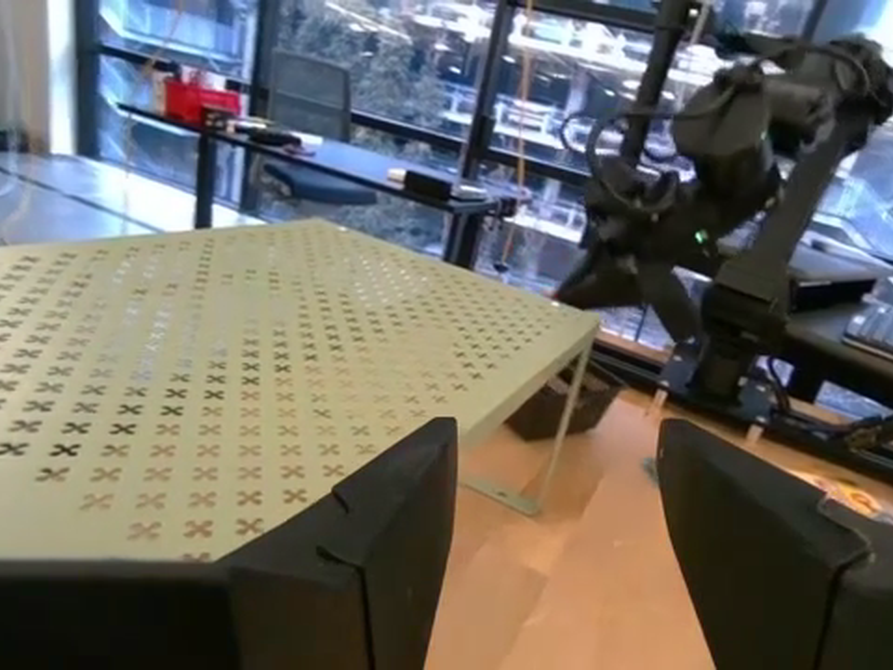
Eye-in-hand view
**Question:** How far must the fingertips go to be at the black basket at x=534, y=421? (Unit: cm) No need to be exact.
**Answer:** Around 43 cm, I'd say.

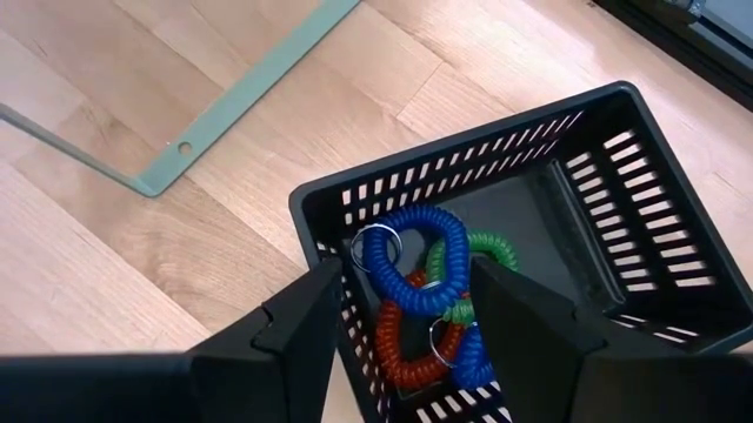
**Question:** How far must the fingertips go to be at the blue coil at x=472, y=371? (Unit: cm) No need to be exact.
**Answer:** Around 8 cm, I'd say.

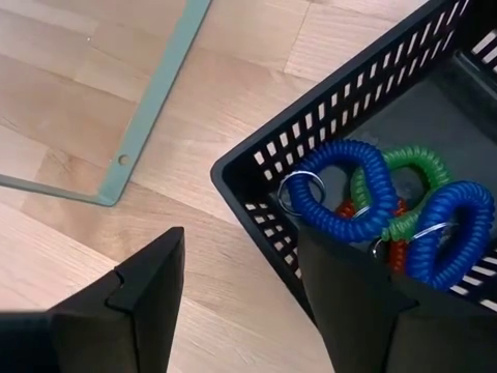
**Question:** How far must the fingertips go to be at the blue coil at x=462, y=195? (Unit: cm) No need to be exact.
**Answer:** Around 10 cm, I'd say.

